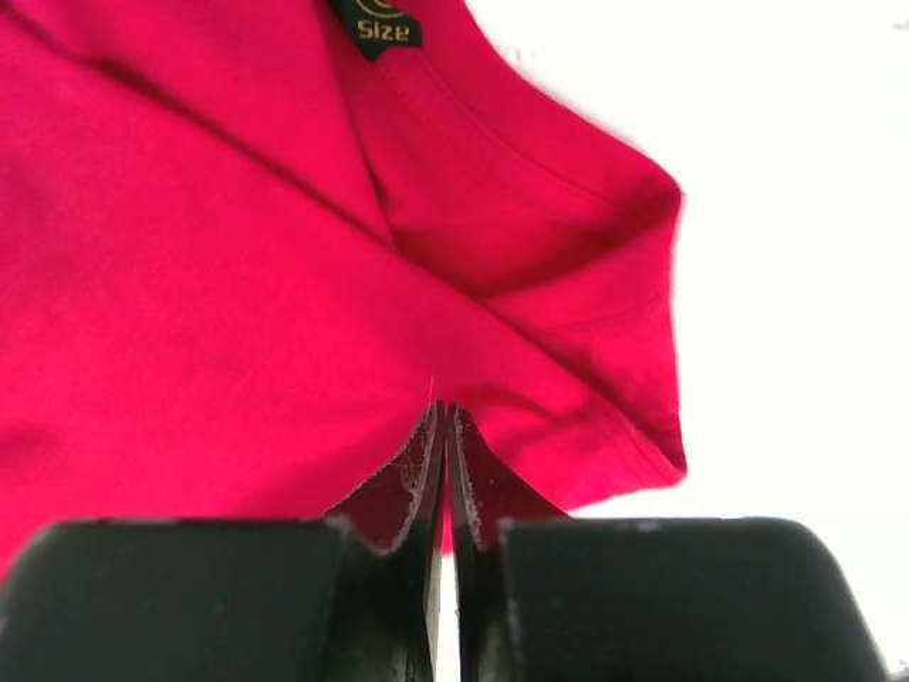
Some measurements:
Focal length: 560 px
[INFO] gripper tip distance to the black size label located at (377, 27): 96 millimetres
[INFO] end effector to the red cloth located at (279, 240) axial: 32 millimetres
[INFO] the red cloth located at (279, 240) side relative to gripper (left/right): Left
